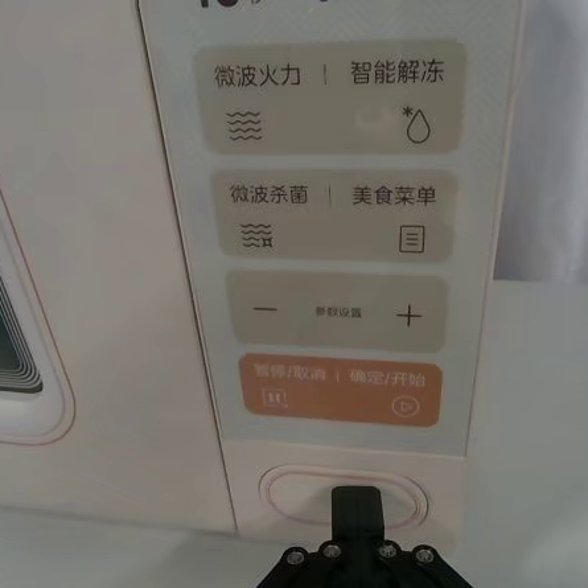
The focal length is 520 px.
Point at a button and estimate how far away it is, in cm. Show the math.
Position in the image: (279, 307)
Edge pixels: (230, 307), (444, 315)
Apparent span = sqrt((444 - 230)^2 + (315 - 307)^2) = 214 px
Real span ≈ 5.8 cm
Distance = focal length * real span / apparent span = 520 * 5.8 / 214 = 14.1 cm
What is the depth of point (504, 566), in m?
0.198
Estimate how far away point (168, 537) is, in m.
0.212
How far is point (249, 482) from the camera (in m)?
0.180
